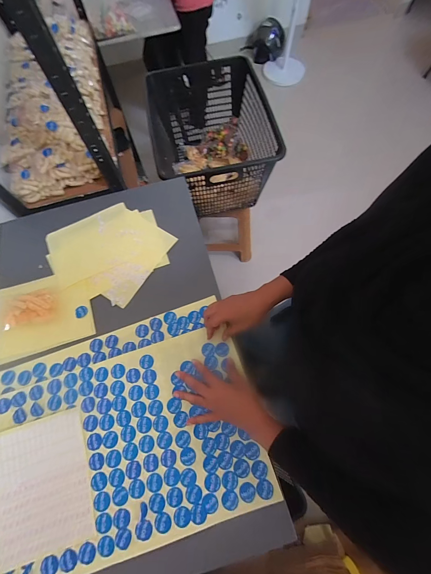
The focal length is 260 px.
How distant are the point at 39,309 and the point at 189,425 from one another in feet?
1.278

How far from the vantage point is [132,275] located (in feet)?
1.973

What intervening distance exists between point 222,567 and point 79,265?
100.0cm

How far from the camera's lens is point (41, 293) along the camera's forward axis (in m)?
0.573

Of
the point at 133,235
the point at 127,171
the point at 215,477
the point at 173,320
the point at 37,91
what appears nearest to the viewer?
the point at 215,477

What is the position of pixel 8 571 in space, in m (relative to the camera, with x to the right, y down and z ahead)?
(-0.330, 0.454, 0.422)

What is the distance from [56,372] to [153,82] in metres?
1.031

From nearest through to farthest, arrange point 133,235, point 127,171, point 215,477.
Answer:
point 215,477 → point 133,235 → point 127,171

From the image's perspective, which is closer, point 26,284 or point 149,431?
point 149,431

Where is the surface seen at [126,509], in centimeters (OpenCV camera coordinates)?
(-15.1, 37.8, 44.8)

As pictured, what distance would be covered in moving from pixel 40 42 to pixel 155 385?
631 millimetres

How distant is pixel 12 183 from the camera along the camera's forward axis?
2.321ft

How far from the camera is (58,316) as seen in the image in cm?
56.2

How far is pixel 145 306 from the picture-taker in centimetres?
59.2

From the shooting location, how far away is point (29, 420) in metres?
0.503

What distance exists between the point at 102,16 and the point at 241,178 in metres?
0.847

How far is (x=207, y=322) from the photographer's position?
1.724 ft

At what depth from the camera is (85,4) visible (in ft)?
3.105

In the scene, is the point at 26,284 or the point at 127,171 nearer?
the point at 26,284

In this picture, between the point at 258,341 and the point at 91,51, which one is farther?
the point at 91,51

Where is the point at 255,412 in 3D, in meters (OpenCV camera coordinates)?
(0.065, 0.206, 0.433)

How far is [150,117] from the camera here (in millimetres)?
1047

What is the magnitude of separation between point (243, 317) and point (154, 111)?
0.976m
